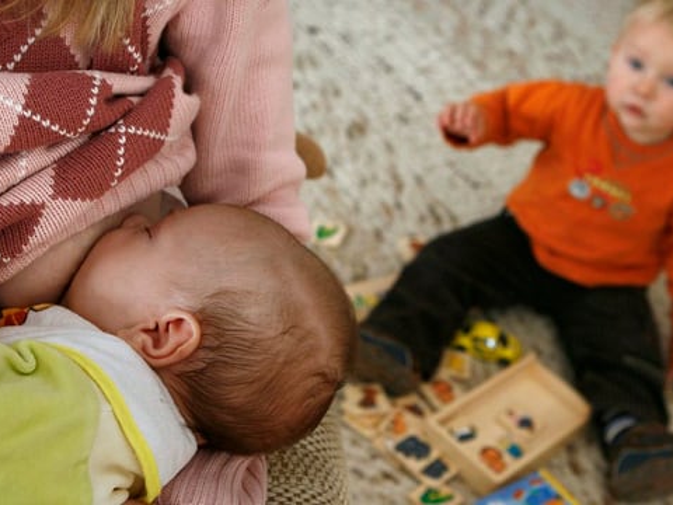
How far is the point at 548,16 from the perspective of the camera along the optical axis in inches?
87.7

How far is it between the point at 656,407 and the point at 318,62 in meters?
0.94

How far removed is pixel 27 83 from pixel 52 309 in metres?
0.18

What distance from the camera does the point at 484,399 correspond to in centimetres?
148

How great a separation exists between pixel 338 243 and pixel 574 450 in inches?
20.6

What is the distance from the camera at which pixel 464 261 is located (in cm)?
161

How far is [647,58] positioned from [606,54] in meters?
0.74

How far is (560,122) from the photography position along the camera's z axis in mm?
1560

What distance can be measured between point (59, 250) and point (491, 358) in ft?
3.15

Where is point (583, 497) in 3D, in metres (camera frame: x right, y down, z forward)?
(0.38, 0.37, 1.42)

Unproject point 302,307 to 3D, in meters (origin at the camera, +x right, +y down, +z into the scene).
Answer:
(-0.03, 0.05, 0.77)

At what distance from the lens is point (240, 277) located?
76 cm

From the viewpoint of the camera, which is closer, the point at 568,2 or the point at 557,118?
the point at 557,118

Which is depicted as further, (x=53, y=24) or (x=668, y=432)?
(x=668, y=432)

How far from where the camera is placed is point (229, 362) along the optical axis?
75 cm

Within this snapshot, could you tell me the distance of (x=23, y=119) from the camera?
26.8 inches

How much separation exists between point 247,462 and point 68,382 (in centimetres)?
20

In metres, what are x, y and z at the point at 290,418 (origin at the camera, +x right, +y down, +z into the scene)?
(-0.04, 0.14, 0.78)

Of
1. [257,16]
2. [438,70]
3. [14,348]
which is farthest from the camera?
[438,70]

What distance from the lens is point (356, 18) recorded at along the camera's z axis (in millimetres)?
2059

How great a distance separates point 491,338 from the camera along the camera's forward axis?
1559 millimetres

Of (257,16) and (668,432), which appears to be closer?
(257,16)

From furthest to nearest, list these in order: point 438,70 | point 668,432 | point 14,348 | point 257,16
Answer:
1. point 438,70
2. point 668,432
3. point 257,16
4. point 14,348
